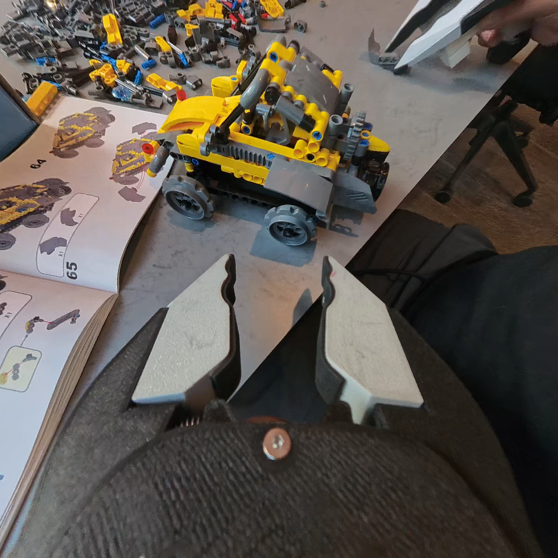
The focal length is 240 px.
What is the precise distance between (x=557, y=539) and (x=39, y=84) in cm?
49.8

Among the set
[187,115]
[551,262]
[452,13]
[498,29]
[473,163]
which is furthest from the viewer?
[473,163]

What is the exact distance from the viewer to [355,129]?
147 mm

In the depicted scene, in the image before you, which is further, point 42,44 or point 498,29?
point 498,29

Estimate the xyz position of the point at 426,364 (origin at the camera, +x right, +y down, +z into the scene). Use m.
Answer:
(0.044, 0.025, 0.070)

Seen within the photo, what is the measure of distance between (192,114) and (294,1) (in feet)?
0.987

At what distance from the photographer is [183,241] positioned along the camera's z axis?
191 millimetres

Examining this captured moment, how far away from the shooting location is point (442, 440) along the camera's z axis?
5.4cm

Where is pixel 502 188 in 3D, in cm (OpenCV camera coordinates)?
(108.6, -44.1, 114.0)

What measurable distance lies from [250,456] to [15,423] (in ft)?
0.561

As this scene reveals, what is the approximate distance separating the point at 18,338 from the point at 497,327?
325 millimetres

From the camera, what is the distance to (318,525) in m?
0.040

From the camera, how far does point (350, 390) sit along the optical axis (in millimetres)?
65

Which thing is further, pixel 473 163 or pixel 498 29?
pixel 473 163

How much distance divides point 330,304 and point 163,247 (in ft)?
0.492

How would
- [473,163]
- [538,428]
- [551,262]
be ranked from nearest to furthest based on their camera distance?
[538,428] → [551,262] → [473,163]

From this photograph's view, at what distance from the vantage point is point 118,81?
240 mm

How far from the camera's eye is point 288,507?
0.042 m

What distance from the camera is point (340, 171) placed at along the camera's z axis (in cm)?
16.7

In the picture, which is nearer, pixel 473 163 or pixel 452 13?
pixel 452 13

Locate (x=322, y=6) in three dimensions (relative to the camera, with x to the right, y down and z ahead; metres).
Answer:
(0.060, -0.374, 0.323)

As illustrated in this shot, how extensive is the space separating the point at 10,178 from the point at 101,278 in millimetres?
115

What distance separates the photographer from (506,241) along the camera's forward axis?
1042mm
